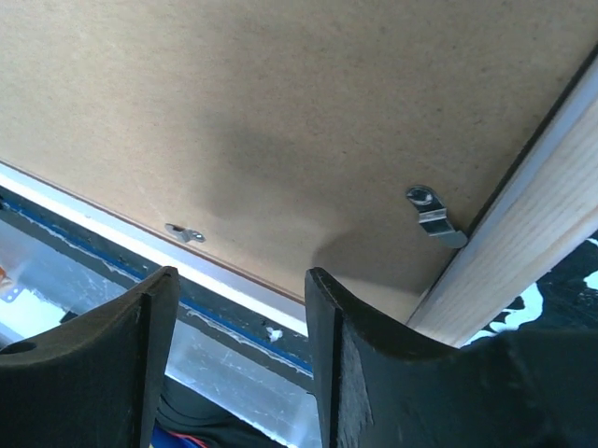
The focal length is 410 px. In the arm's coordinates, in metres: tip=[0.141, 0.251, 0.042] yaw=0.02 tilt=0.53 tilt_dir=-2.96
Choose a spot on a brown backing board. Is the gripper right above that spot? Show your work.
Brown backing board: pixel (244, 120)
Where the gripper would land: (265, 236)
Offset right in the image ≈ -0.008 m
Offset up in the image ≈ 0.055 m
Image right, in the arm's axes = (cos(yaw), sin(yaw)) = (cos(0.02), sin(0.02)) = (1.000, 0.020)
Image up, in the arm's axes = (-sin(yaw), cos(yaw)) = (-0.020, 1.000)
Move = offset right × image right + offset up × image up = -0.008 × (1.000, 0.020) + 0.055 × (-0.020, 1.000) = (-0.009, 0.055) m
Target = tip + move = (0.141, 0.251) + (-0.009, 0.055) = (0.132, 0.306) m
Distance to move = √((-0.009)² + 0.055²) = 0.056 m
Lined up (within 0.02 m)? 0.056 ≥ 0.02, so no
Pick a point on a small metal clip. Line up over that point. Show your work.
Small metal clip: pixel (434, 221)
Where the gripper would land: (265, 236)
Offset right in the image ≈ 0.051 m
Offset up in the image ≈ 0.046 m
Image right, in the arm's axes = (cos(yaw), sin(yaw)) = (cos(0.02), sin(0.02)) = (1.000, 0.020)
Image up, in the arm's axes = (-sin(yaw), cos(yaw)) = (-0.020, 1.000)
Move = offset right × image right + offset up × image up = 0.051 × (1.000, 0.020) + 0.046 × (-0.020, 1.000) = (0.050, 0.047) m
Target = tip + move = (0.141, 0.251) + (0.050, 0.047) = (0.191, 0.298) m
Distance to move = √(0.050² + 0.047²) = 0.069 m
Lined up before moving (within 0.02 m)? 0.069 ≥ 0.02, so no
